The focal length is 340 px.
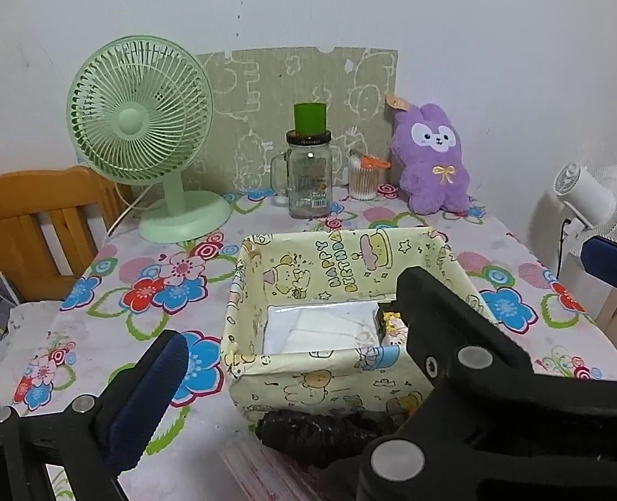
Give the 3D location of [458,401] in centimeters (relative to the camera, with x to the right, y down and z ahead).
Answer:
(2.5, 2.6, 4.9)

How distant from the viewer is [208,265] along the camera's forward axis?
45.7cm

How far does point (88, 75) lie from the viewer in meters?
0.323

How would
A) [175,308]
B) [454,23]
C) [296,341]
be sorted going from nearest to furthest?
1. [296,341]
2. [175,308]
3. [454,23]

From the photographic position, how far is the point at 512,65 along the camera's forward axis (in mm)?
557

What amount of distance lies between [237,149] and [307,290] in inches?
15.36

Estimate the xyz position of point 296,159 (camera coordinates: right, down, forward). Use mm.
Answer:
(-19, -141, 509)

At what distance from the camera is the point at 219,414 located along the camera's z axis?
265 mm

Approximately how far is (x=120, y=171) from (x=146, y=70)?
0.480 feet

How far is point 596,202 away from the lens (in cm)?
54.8

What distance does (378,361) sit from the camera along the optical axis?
20.4 cm

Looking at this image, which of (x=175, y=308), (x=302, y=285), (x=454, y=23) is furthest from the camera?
(x=454, y=23)

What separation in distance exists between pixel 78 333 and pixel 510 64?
0.914m

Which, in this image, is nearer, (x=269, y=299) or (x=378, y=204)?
(x=269, y=299)

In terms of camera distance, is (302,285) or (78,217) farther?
(78,217)

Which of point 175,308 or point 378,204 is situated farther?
point 378,204

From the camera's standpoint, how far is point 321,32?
519mm

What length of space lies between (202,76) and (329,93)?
28.4 centimetres

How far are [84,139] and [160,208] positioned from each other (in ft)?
0.700

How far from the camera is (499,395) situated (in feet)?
0.146

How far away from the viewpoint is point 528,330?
1.052ft

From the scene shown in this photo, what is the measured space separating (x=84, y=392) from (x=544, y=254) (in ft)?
3.685

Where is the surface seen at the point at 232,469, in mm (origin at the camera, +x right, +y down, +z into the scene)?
(-57, 162, 206)
